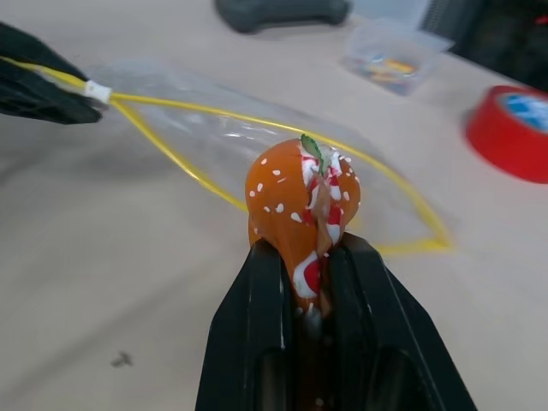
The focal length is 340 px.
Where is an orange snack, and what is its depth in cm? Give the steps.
Pixel: (301, 184)
Edges: (249, 216), (336, 243)
Size in the image = √((336 - 249)² + (243 - 216)²) = 91 px
True size ≈ 2.2 cm
Distance = focal length · true size / size in the image = 340 · 2.2 / 91 = 8.2 cm
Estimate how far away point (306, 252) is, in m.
0.072
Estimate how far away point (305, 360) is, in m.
0.066
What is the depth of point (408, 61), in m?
0.429
